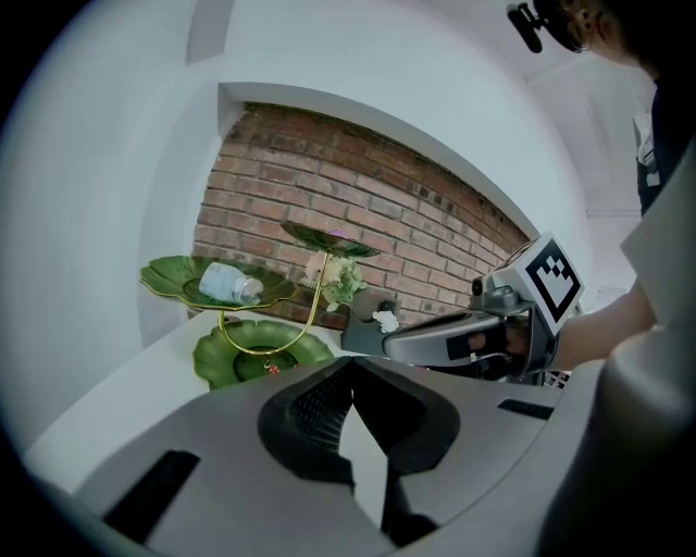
the spot at [409, 273] depth (from camera) (centimetres) = 56.9
distance from camera to the spot at [246, 178] (centimetres) = 41.4
the spot at [464, 300] z distance from camera (centimetres) = 64.9
